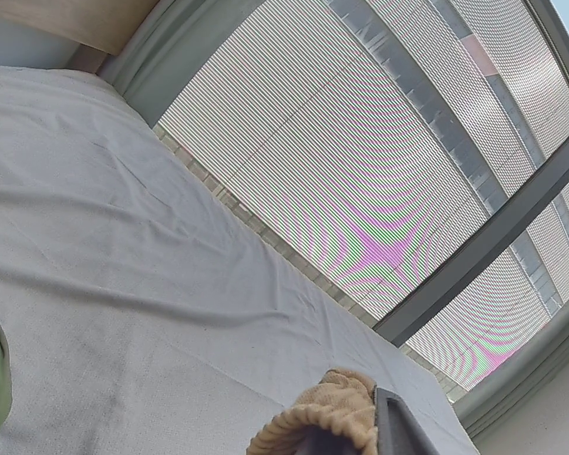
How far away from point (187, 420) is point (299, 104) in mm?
1038

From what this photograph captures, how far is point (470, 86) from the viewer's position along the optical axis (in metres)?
1.073

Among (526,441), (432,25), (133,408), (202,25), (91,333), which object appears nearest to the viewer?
(133,408)

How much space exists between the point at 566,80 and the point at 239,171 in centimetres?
167.3

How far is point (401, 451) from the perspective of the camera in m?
0.056

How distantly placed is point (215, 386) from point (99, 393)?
177mm

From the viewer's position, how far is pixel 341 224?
124.3 centimetres

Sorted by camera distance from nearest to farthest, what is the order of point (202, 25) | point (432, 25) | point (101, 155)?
point (101, 155) < point (202, 25) < point (432, 25)

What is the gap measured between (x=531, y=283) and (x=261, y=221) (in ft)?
4.748

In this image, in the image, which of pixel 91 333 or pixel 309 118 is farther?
pixel 309 118

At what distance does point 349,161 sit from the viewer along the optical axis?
116.4 centimetres

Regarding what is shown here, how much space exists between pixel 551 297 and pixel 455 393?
0.826 metres

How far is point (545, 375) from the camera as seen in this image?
1.246 meters

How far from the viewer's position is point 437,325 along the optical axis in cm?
130.9

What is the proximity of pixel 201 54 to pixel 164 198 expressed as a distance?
1.683ft

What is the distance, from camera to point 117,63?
3.017 feet

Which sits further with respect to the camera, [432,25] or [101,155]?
[432,25]

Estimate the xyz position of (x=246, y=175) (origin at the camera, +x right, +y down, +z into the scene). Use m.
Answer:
(-0.147, -0.197, 1.169)

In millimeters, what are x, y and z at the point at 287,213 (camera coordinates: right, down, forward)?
(11, -54, 1219)

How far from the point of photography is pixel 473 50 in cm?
102.5

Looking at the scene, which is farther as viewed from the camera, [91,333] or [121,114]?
[121,114]

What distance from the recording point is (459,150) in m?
1.159

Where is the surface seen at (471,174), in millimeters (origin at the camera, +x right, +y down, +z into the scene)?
(834, -253, 1195)
